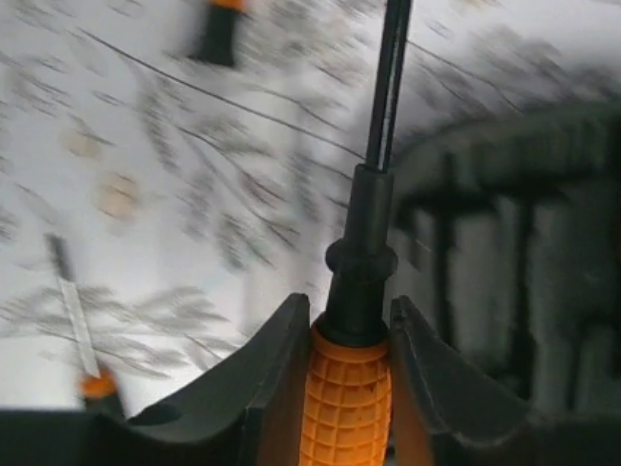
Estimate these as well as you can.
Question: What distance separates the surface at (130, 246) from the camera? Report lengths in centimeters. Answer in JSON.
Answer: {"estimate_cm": 18.4}

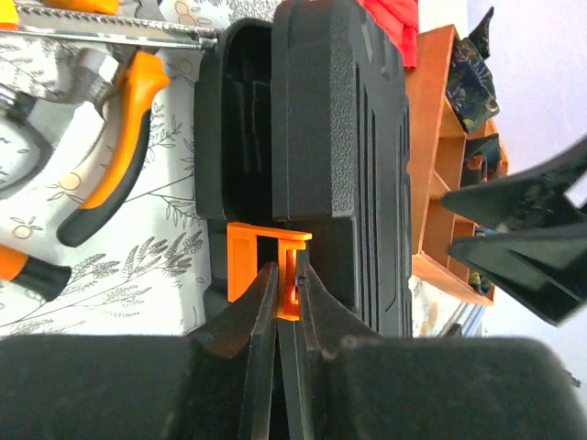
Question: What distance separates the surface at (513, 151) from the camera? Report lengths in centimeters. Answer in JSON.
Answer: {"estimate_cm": 61.9}

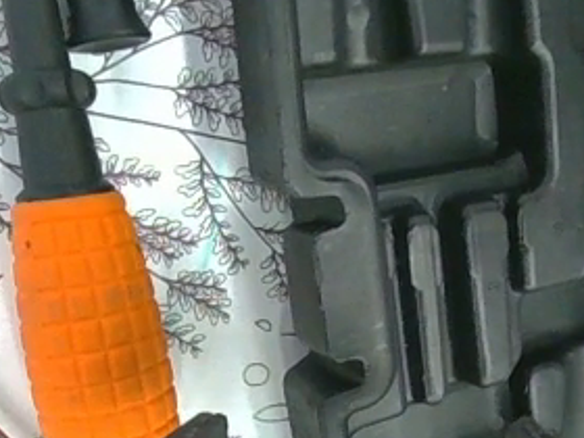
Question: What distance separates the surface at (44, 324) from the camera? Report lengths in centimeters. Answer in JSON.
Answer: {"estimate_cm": 14.9}

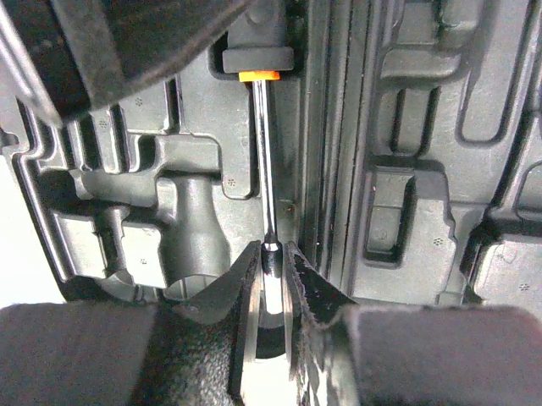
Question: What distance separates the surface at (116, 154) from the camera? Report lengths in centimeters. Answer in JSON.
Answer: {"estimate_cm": 15.3}

